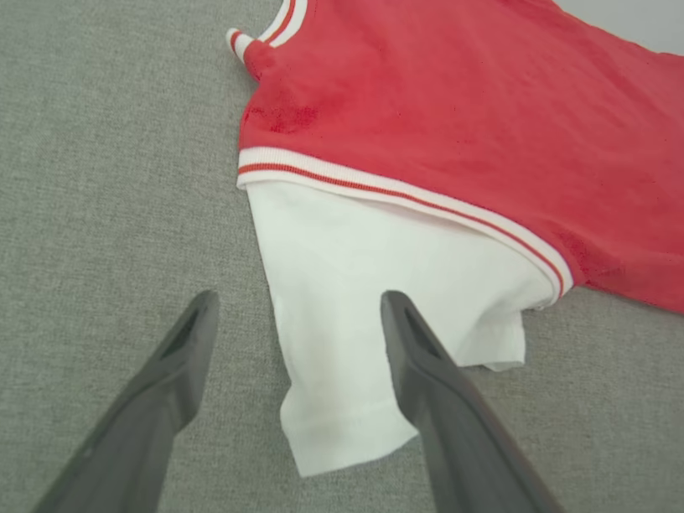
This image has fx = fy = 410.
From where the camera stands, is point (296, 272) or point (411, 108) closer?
Point (296, 272) is in front.
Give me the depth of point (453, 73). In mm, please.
Looks like 243 mm.
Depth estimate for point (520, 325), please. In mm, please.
Estimated at 169 mm.
